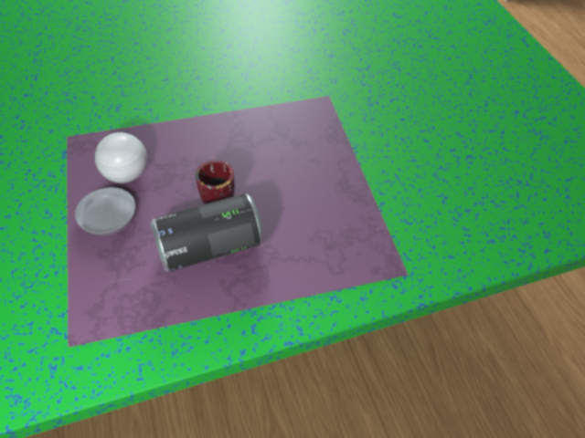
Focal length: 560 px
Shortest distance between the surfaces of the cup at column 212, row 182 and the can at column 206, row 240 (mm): 10
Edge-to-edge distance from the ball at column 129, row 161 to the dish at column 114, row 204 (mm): 9
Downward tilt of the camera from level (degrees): 52
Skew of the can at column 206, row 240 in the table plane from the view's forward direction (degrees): 69
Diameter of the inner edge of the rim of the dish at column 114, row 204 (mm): 73
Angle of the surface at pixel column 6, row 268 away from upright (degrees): 90
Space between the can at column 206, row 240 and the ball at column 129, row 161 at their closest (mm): 95
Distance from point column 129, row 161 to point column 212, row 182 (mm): 110
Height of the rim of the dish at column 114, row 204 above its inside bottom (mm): 11
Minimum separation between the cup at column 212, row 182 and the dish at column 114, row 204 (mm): 84
